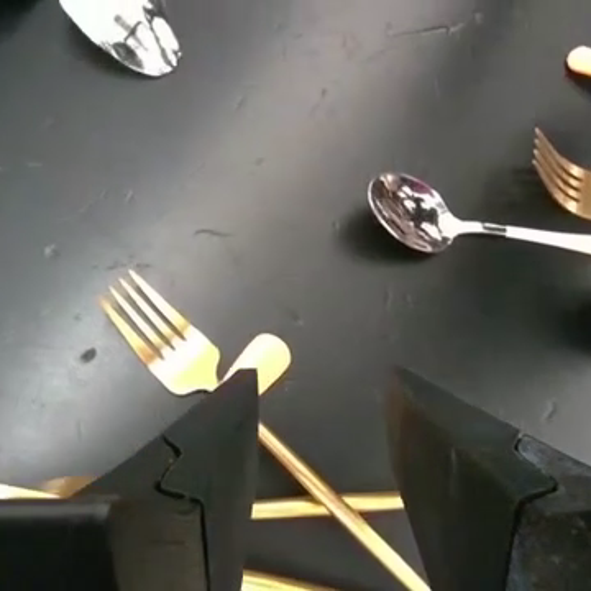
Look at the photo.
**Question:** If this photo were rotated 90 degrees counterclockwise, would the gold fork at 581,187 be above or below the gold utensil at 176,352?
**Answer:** Above

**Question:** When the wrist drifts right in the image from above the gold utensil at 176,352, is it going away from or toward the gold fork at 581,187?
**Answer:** Toward

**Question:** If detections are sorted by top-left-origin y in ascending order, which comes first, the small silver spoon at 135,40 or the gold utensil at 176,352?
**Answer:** The small silver spoon

